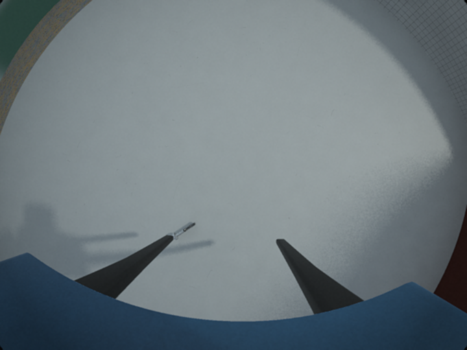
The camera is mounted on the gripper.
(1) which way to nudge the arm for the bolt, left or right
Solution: left
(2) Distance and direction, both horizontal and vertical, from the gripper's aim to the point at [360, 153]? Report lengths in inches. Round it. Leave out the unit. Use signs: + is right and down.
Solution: 6, -3
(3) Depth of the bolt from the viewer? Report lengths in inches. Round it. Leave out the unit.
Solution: 6
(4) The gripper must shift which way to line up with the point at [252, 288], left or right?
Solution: right
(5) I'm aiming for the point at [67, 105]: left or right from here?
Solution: left
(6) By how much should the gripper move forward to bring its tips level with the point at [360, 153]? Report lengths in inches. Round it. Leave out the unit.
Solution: 2
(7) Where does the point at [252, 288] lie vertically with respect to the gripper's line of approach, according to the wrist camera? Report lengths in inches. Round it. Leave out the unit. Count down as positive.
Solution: 3
